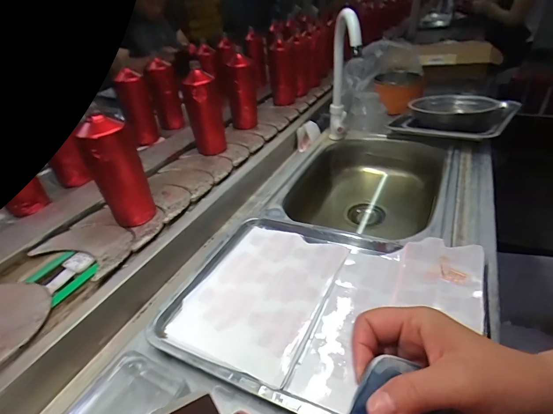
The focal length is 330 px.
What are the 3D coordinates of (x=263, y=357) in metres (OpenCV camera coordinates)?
(-0.015, 0.176, 0.380)

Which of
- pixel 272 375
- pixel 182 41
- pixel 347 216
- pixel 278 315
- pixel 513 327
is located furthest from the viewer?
pixel 182 41

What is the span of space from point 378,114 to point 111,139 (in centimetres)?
70.3

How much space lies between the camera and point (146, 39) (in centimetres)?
177.7

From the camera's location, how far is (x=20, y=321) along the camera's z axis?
447 millimetres

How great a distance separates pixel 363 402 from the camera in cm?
20.2

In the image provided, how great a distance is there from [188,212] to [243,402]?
375 millimetres

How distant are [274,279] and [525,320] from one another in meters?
1.059

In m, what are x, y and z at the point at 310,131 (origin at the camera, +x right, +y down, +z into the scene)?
(0.097, -0.219, 0.939)

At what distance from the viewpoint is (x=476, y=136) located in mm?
739

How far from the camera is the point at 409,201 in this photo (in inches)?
32.03

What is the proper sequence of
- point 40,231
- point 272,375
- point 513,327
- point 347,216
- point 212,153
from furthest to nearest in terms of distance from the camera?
point 513,327
point 212,153
point 347,216
point 40,231
point 272,375

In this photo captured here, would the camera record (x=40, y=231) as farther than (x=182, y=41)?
No

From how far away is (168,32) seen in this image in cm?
169.2

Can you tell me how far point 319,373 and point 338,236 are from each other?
0.233 metres

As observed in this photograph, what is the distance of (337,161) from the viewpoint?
924mm

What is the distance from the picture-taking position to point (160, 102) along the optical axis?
39.18 inches

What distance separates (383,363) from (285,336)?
208mm

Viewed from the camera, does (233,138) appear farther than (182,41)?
No

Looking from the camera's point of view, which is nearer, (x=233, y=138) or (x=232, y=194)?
(x=232, y=194)

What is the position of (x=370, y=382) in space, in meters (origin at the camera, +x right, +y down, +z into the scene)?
(0.060, 0.112, 0.207)

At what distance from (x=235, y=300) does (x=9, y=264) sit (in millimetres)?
406

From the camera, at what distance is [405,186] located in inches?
32.04
